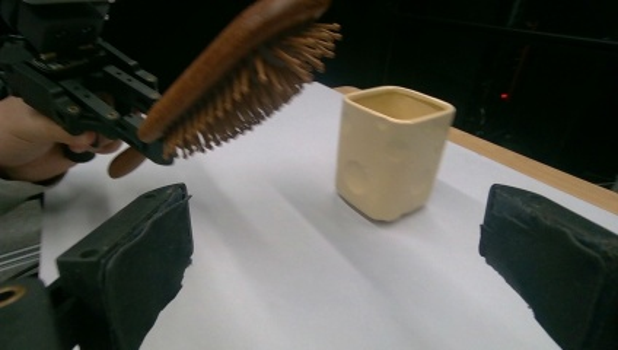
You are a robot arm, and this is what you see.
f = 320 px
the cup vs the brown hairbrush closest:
brown hairbrush
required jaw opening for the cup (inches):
4
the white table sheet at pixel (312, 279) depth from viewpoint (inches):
10
